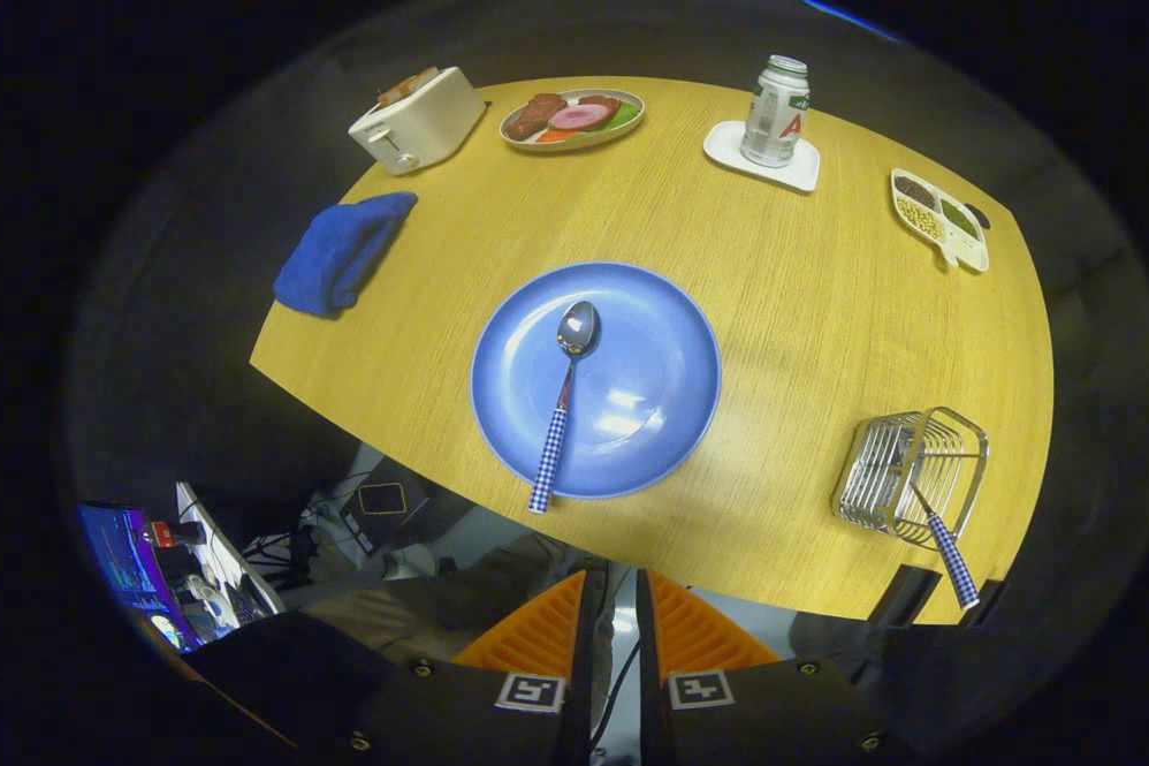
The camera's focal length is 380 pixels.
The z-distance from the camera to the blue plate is 301 mm.
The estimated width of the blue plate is 199 mm.
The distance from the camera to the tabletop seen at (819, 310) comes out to 295 mm.
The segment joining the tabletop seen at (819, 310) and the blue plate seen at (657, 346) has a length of 158 mm.
